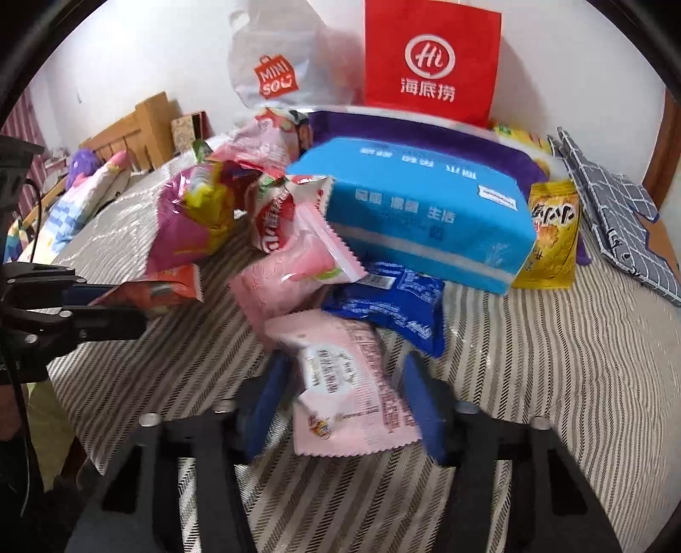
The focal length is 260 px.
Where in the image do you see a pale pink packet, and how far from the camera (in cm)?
(349, 383), 9.9 cm

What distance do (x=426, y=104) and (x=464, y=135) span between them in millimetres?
104

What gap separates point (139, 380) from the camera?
111mm

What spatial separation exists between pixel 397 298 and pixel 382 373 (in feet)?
0.130

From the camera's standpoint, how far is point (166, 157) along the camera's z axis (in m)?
0.696

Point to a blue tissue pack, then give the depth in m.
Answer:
(426,213), 0.131 m

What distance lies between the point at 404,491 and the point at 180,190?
19.3 centimetres

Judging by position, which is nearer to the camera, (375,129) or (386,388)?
(386,388)

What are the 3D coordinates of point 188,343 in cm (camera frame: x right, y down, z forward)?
(-9.1, 3.1, 13.0)

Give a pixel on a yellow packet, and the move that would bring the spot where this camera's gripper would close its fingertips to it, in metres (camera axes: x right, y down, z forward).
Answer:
(553, 238), offset (0.137, -0.070, 0.002)

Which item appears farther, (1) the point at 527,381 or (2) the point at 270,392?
(1) the point at 527,381

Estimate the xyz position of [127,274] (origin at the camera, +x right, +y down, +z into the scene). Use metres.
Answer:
(-0.189, -0.013, 0.167)

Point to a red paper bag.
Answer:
[430, 60]

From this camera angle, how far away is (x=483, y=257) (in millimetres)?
136

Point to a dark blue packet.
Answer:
[392,306]

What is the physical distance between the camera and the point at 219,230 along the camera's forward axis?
143mm

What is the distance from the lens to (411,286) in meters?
0.134

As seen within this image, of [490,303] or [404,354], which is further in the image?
[490,303]

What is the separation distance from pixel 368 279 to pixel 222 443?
10.8 cm

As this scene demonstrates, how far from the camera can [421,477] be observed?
0.089 m

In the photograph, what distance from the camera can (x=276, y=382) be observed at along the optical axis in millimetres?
94

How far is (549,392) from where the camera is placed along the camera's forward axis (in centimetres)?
10.7
